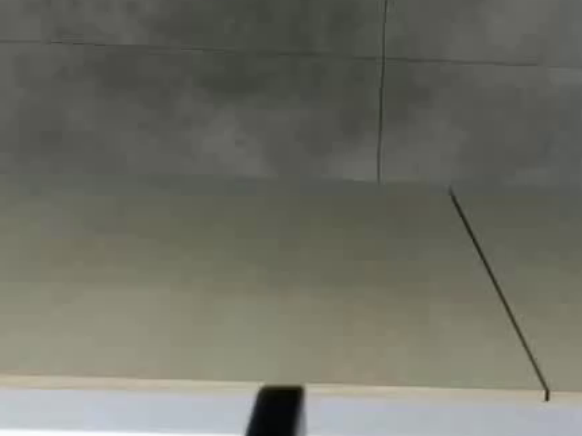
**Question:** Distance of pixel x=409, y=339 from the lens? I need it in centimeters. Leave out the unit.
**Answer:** 56.0

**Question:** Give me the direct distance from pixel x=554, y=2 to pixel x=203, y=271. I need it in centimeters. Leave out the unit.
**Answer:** 64.1

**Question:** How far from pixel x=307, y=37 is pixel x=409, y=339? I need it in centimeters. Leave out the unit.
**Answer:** 68.2

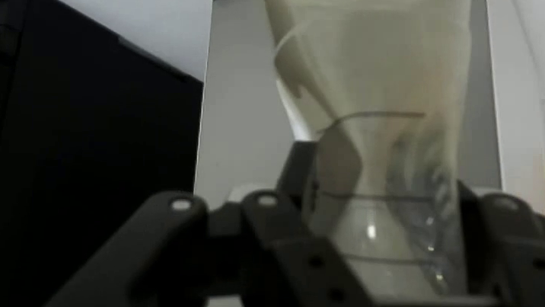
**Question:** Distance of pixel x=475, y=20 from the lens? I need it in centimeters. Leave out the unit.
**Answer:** 28.2

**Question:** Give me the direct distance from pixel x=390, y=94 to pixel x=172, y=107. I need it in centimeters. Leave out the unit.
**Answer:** 43.4

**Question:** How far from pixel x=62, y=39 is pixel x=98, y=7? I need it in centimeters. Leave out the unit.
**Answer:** 4.0

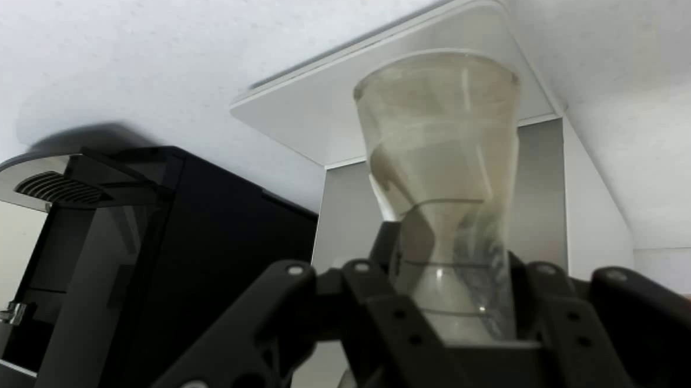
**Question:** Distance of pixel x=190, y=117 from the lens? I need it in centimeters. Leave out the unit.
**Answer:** 35.1

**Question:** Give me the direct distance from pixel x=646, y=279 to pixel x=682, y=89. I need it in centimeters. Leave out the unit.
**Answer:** 17.9

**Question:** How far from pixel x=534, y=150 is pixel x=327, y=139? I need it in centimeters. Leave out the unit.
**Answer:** 13.7

